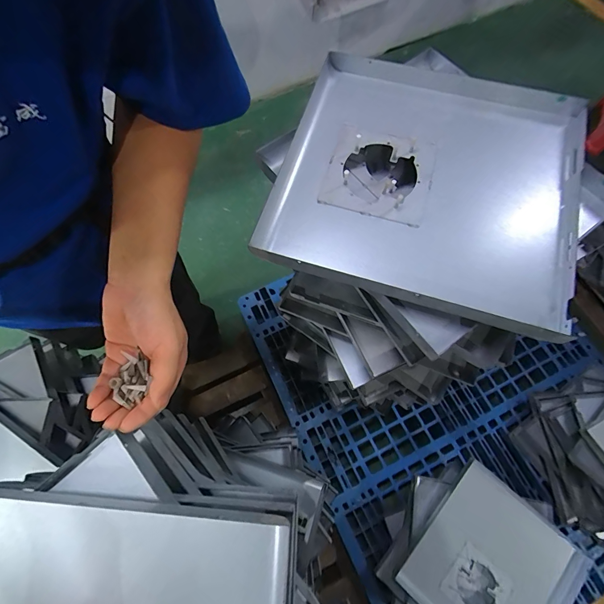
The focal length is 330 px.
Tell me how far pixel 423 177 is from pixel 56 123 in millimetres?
372

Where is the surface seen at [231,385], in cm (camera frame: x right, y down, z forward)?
(-22.8, 27.0, 106.3)

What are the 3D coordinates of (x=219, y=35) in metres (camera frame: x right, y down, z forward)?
(-0.063, -0.203, 0.251)

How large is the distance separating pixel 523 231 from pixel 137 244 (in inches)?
16.96

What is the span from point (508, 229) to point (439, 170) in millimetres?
108

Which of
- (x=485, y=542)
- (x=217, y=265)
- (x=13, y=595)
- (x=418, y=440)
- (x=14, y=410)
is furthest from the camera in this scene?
(x=217, y=265)

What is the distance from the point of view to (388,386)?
0.60 meters

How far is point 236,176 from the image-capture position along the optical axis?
4.714 feet

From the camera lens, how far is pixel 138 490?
1.140 feet

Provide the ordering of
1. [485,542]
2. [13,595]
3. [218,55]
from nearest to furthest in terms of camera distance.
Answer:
[218,55] → [13,595] → [485,542]

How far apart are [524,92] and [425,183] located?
178mm

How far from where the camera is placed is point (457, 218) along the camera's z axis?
39.9 cm

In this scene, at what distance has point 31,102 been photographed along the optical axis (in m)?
0.21

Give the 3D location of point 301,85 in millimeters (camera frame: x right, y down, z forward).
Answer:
(-3, -972, 1481)

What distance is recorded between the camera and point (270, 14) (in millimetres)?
1337

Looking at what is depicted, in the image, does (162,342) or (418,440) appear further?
(418,440)

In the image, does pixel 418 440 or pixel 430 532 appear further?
pixel 418 440

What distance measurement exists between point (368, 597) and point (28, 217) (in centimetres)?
108.5

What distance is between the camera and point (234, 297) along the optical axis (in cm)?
122.9

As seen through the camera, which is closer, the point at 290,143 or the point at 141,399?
the point at 141,399

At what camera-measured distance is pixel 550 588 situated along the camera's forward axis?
73.9 cm

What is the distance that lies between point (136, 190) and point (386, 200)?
0.920 feet

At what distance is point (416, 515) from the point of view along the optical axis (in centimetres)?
82.4
